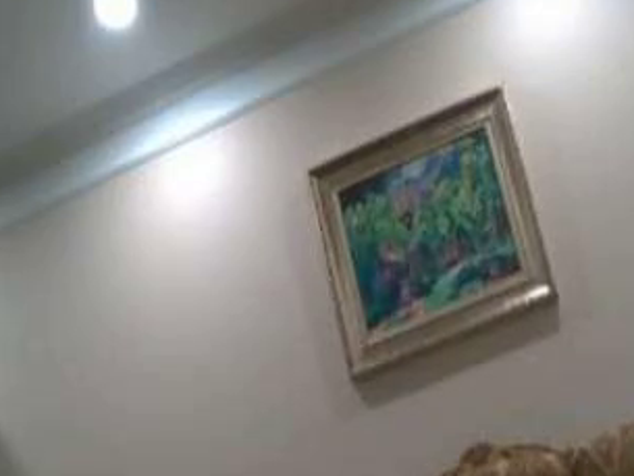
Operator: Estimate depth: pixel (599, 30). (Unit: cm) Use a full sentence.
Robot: In camera coordinates, pixel (599, 30) has a depth of 267 cm.
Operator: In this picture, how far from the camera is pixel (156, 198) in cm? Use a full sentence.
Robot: Seen from the camera, pixel (156, 198) lies at a depth of 291 cm.
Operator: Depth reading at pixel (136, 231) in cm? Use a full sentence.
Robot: The camera is separated from pixel (136, 231) by 289 cm.
